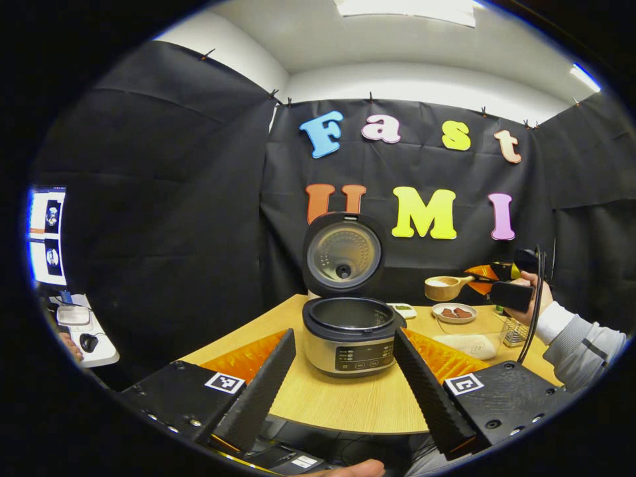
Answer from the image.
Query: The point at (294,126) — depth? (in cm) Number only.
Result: 115.1
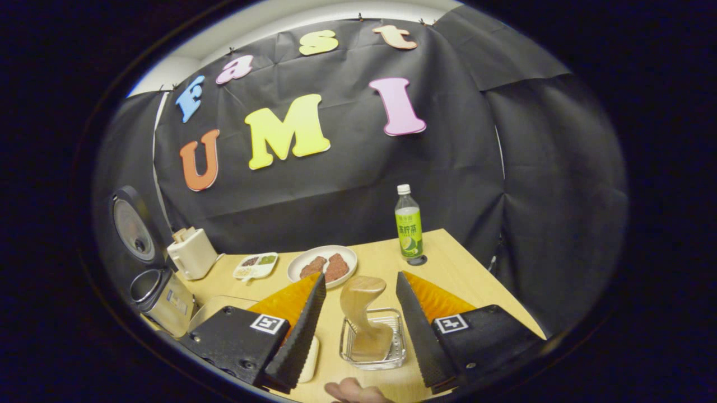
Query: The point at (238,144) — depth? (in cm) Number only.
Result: 60.0
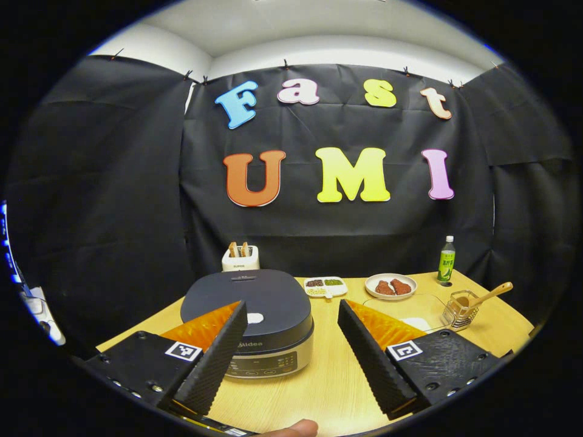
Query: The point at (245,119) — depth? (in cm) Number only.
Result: 89.1
